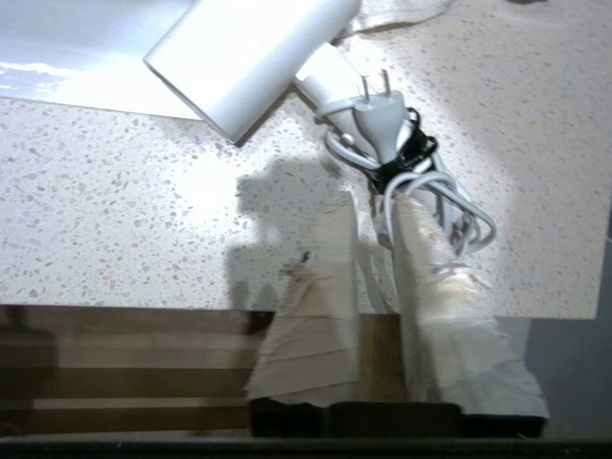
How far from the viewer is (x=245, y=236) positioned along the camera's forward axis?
311 mm

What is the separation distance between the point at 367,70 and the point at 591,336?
44.19 inches

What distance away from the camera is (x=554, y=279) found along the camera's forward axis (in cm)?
35.1

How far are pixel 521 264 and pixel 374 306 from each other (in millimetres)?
138

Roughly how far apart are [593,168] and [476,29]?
16.4 centimetres

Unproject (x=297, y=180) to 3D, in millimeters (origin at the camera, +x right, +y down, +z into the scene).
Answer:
(-6, -37, 314)

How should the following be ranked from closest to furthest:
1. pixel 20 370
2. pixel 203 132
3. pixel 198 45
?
pixel 198 45
pixel 203 132
pixel 20 370

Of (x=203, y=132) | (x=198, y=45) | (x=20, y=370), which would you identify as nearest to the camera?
(x=198, y=45)

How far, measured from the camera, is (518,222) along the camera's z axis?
0.341m

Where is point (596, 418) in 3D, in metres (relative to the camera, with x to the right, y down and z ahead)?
(0.815, 0.532, 1.088)

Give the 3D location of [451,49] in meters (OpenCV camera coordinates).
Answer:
(0.117, -0.145, 0.323)

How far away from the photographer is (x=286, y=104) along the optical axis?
309 mm

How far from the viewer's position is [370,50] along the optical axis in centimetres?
31.4

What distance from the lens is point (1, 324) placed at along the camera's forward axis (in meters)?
0.834

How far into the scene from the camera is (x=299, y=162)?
0.313 metres

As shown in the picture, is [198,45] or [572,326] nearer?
[198,45]

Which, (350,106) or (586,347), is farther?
(586,347)

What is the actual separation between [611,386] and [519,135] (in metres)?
1.101

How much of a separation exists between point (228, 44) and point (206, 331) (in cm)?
73.9

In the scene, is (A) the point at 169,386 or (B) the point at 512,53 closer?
(B) the point at 512,53

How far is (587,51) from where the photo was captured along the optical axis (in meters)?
0.342

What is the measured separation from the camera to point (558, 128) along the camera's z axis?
0.342 metres

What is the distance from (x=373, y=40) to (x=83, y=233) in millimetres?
254
